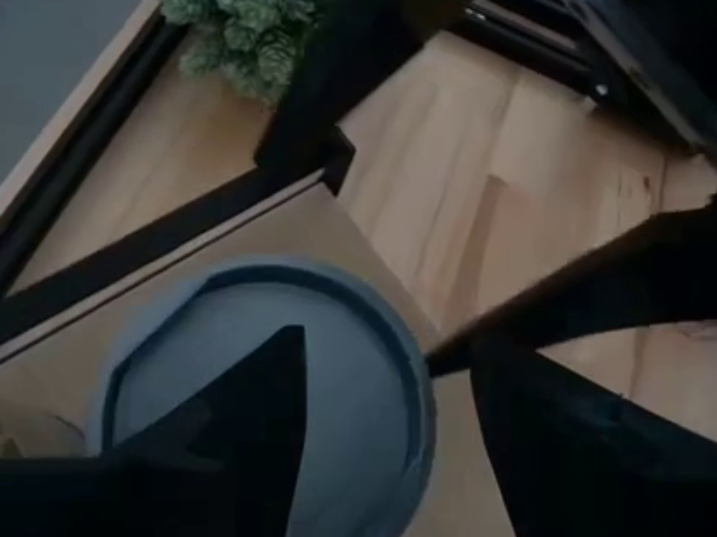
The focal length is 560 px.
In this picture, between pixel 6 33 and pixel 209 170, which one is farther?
pixel 6 33

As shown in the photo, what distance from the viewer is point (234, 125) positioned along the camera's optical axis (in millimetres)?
386

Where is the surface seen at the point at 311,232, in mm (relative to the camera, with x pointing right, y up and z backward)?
(-18, 14, -214)

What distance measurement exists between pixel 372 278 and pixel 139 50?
0.903 ft

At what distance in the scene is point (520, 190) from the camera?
1.382 ft

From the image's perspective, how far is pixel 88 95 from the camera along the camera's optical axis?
13.96 inches

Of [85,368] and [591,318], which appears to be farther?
[85,368]

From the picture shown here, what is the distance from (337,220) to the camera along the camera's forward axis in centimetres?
21.8

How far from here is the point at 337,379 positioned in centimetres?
11.5

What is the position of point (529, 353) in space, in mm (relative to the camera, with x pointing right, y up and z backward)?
(28, -14, -93)

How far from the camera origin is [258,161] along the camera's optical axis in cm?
14.4

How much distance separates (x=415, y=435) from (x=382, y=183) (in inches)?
11.85

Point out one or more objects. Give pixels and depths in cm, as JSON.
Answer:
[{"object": "grey-topped can", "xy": [360, 399], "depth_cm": 11.4}]

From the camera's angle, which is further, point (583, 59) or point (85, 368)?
point (583, 59)

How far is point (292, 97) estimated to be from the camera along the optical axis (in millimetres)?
136

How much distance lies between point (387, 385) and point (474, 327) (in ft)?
0.08

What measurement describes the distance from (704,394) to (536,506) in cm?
38.4

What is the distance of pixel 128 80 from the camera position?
36.6cm
